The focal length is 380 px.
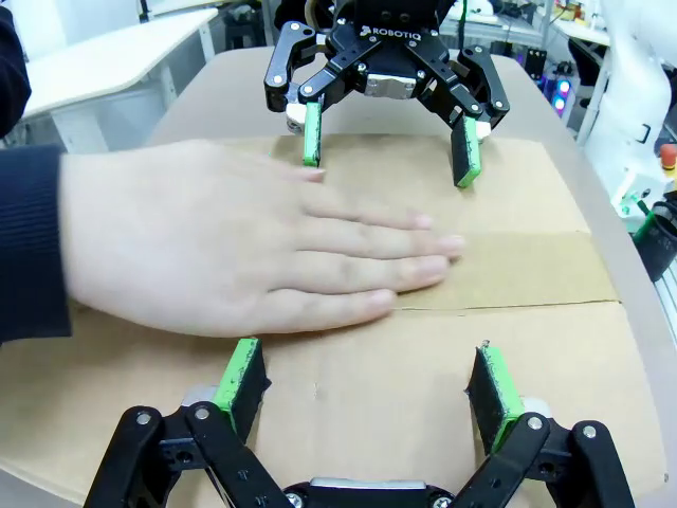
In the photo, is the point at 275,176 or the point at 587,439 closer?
the point at 587,439

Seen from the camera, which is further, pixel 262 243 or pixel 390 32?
pixel 390 32

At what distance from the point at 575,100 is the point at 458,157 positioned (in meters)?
2.17

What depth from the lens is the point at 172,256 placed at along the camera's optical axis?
0.13 metres

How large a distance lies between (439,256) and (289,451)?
110mm

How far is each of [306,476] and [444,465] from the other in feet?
0.16

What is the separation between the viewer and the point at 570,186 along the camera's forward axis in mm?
381

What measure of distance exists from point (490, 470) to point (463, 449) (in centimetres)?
5.7

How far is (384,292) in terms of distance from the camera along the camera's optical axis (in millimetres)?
164

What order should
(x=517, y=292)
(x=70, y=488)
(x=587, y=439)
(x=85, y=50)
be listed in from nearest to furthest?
(x=587, y=439)
(x=70, y=488)
(x=517, y=292)
(x=85, y=50)

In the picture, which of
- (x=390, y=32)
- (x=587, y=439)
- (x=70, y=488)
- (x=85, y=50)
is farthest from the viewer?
(x=85, y=50)

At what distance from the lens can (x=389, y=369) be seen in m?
0.15

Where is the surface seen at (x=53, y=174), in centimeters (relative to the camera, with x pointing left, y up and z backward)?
(10.1, 3.0, -10.7)

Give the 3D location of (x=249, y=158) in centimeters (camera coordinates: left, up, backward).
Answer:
(3.9, 4.4, -15.9)

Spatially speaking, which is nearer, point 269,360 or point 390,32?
point 269,360

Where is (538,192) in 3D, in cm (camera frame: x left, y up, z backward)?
(-12.5, 4.2, -21.5)

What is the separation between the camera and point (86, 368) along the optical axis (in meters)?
0.15

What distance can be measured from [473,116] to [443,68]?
3.8 centimetres

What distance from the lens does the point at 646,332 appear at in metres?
0.26

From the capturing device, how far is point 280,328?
0.15 m

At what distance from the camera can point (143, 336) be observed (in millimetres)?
166

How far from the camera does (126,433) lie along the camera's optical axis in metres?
0.08

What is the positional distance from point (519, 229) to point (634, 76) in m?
0.44
